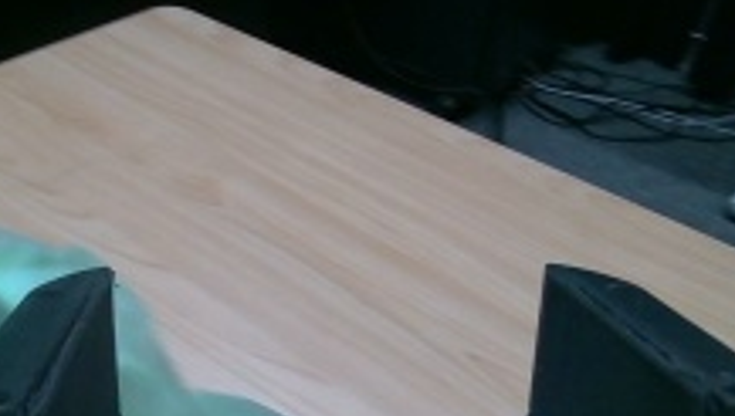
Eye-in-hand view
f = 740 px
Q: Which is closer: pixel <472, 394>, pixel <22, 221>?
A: That's pixel <472, 394>.
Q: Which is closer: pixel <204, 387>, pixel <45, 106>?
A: That's pixel <204, 387>.
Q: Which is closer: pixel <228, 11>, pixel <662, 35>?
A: That's pixel <228, 11>.
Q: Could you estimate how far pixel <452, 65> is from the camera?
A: 1693 millimetres from the camera.
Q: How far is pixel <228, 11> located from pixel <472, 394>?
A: The distance is about 1308 millimetres.
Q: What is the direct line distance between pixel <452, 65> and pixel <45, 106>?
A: Estimated: 1282 millimetres.
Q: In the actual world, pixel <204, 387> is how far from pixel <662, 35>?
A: Around 2076 millimetres.
